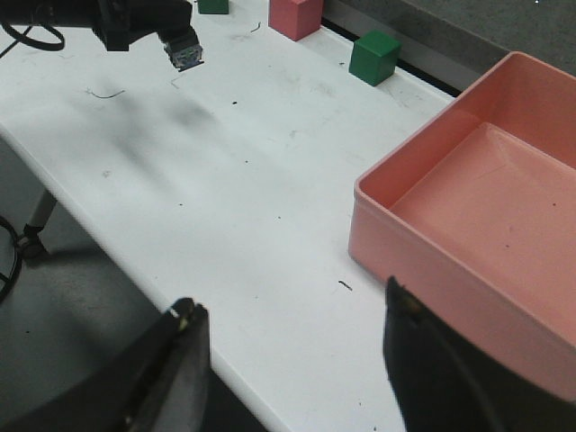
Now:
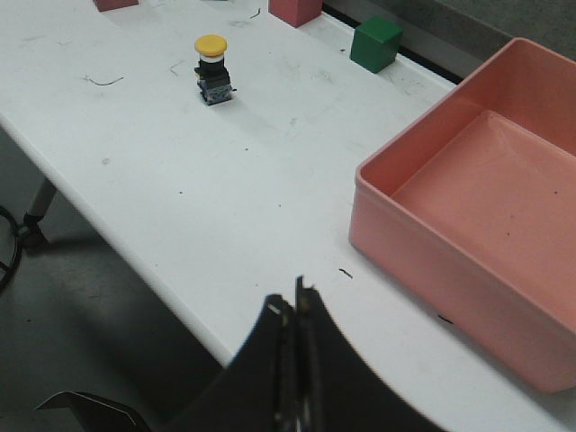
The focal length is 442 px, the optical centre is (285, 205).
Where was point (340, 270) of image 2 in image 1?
[340, 282]
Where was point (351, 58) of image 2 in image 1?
[350, 71]
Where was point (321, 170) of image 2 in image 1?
[321, 182]
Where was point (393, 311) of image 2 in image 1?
hidden
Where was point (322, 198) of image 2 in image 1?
[322, 210]
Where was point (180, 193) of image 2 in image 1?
[180, 205]
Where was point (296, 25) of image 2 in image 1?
[296, 39]
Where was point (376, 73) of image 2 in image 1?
[375, 86]
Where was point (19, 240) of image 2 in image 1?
[19, 251]
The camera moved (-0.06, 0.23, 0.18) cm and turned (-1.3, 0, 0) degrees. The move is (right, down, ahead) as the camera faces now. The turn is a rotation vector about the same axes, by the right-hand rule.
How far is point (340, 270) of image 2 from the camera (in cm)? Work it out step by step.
Same point in image 1: (340, 282)
Lens distortion: small
With the camera's turn undone = (340, 282) rotated by (1.3, 0, 0) degrees = (340, 272)
Shift in y = 272 - 270 = 2 px, too small to triangulate
Estimated depth ≈ 43.5 cm
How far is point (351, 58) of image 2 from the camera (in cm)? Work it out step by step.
Same point in image 1: (350, 71)
Lens distortion: small
With the camera's turn undone = (350, 71) rotated by (1.3, 0, 0) degrees = (350, 60)
Shift in y = 60 - 58 = 2 px, too small to triangulate
Estimated depth ≈ 63.9 cm
